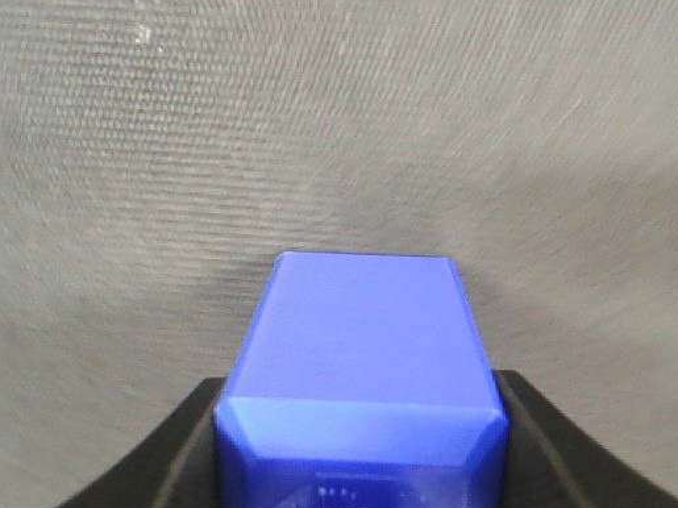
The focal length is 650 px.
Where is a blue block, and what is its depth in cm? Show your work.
Location: (364, 424)
Opposite edges: (216, 425), (507, 425)
Span in pixels = 507 - 216 = 291 px
True span ~ 4.5 cm
Distance from the camera = focal length * true span / span in pixels = 650 * 4.5 / 291 = 10.1 cm
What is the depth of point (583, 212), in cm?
16.8
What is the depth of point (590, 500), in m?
0.08
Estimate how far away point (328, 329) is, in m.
0.12
